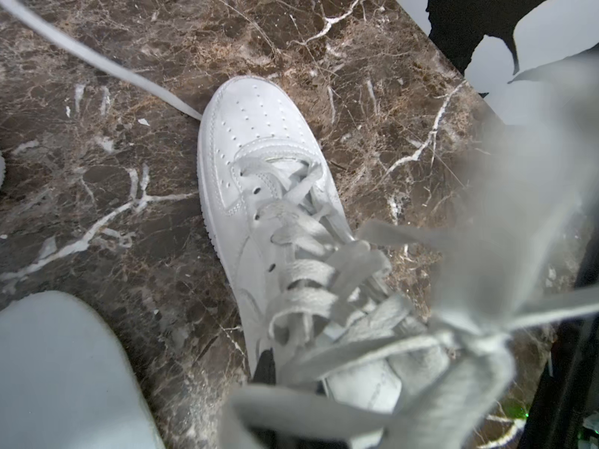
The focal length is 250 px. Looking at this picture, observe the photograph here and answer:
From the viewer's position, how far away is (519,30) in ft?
1.127

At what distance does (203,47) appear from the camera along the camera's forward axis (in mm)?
222

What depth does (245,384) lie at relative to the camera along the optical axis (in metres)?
0.167

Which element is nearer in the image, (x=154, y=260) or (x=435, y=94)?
(x=154, y=260)

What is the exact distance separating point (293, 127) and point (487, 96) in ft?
1.315

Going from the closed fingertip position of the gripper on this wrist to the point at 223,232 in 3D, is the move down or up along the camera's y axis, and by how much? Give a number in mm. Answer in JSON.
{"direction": "up", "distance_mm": 44}

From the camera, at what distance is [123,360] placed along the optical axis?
0.446 feet

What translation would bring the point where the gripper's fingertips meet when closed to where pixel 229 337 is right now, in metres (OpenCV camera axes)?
(-0.041, 0.024, 0.074)

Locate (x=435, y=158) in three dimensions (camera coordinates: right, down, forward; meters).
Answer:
(0.147, -0.068, 0.285)

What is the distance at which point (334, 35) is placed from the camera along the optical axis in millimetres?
284

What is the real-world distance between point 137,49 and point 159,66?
0.075ft

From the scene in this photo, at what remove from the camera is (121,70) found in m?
0.190

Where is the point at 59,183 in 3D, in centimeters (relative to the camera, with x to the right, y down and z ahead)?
(-16.2, -2.5, 15.7)

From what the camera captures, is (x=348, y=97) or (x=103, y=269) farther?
(x=348, y=97)

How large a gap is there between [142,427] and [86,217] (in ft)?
0.405

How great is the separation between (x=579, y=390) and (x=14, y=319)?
43.4 cm

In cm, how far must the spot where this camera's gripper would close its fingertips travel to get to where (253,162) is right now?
9.4

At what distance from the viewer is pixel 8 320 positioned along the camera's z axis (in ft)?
0.413

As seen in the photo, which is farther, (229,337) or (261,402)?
(229,337)

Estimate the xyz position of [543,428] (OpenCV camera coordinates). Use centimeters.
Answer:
(20.5, 16.2, 23.5)

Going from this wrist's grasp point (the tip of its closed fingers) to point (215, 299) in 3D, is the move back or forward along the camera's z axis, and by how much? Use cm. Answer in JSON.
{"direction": "forward", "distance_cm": 7.7}

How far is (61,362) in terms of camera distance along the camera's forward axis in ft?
0.422

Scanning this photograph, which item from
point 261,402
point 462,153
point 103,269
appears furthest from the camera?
point 462,153

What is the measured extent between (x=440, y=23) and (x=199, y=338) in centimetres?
50.5

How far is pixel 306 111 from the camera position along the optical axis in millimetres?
243

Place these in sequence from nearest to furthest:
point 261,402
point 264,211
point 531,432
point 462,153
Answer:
point 261,402 → point 264,211 → point 531,432 → point 462,153

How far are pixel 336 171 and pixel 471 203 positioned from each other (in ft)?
0.523
